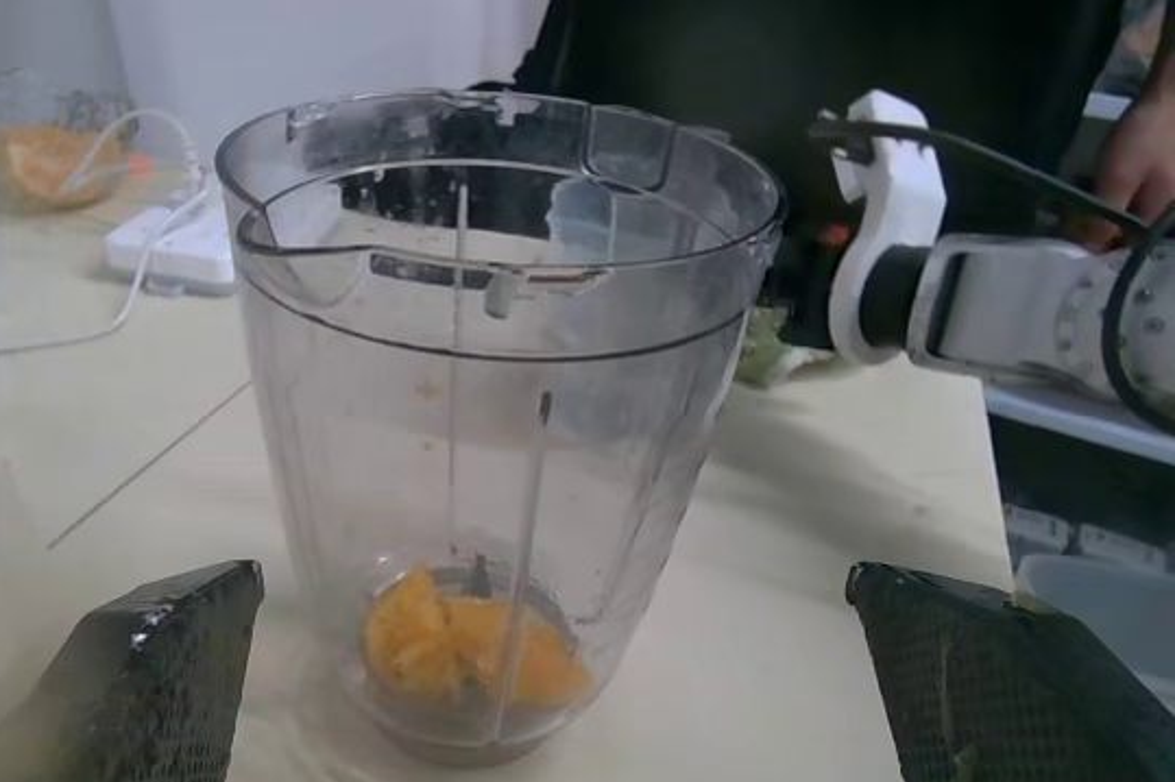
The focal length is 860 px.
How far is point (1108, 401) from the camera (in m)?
0.297
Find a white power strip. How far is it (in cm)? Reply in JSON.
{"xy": [188, 260], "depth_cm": 50.7}
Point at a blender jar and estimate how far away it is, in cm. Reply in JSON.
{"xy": [500, 297], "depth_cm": 14.9}
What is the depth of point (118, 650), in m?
0.067
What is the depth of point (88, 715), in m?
0.061
